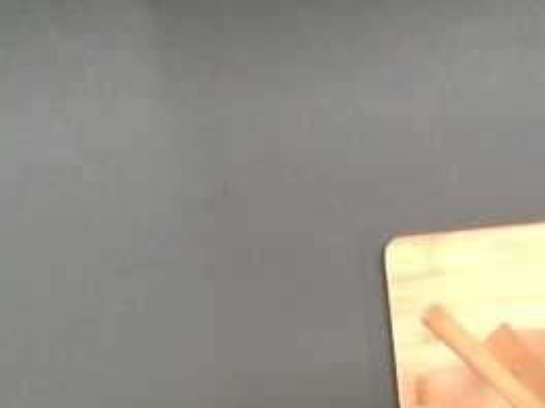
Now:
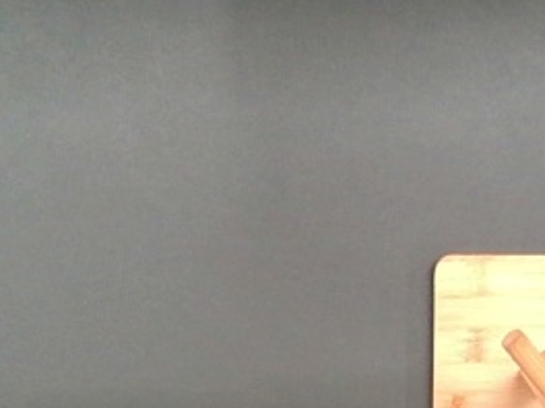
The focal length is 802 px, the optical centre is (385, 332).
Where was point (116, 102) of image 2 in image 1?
[52, 119]
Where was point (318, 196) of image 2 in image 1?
[262, 193]
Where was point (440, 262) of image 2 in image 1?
[389, 247]
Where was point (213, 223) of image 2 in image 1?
[161, 230]
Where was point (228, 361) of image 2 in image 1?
[191, 366]
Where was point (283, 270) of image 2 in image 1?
[235, 270]
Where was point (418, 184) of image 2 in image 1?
[359, 171]
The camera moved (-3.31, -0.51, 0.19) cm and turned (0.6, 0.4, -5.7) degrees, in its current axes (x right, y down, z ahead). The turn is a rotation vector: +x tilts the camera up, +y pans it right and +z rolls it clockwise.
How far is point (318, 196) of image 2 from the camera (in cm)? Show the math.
In image 1: (262, 193)
Lens distortion: small
With the camera's turn undone = (262, 193) rotated by (-0.6, -0.4, 5.7) degrees = (270, 190)
Parallax in x = 270 - 318 = -48 px
Pixels from centre = 270 - 385 = -115 px
Depth = (focal length · move right - pixels from centre · move ahead) / parallax = (802 · (-3.31) - (-115) · 0.19) / (-48) = (-2654.62 - (-21.85)) / (-48) = -2632.77 / (-48) = 54.8 cm
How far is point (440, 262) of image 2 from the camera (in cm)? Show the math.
In image 1: (389, 247)
Lens distortion: small
With the camera's turn undone = (389, 247) rotated by (-0.6, -0.4, 5.7) degrees = (391, 256)
Parallax in x = 391 - 440 = -49 px
Pixels from centre = 391 - 385 = 6 px
Depth = (focal length · move right - pixels from centre · move ahead) / parallax = (802 · (-3.31) - 6 · 0.19) / (-49) = (-2654.62 - 1.14) / (-49) = -2655.76 / (-49) = 54.2 cm
